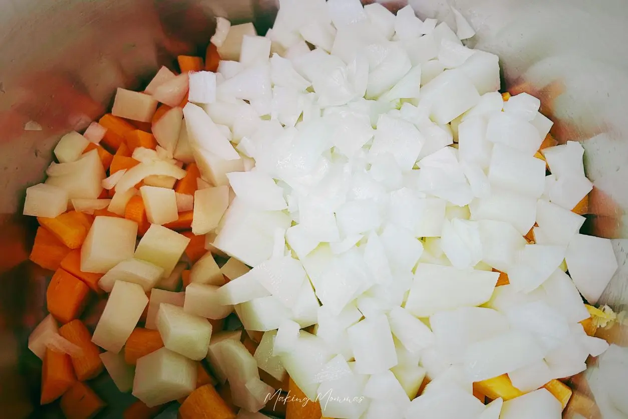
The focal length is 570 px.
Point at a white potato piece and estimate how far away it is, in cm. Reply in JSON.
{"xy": [120, 316], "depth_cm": 15.0}
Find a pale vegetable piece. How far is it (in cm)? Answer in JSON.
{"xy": [447, 288], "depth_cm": 14.5}
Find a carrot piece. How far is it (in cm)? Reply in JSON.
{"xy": [88, 349], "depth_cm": 15.3}
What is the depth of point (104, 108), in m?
0.180
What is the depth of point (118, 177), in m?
0.166
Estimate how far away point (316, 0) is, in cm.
18.1
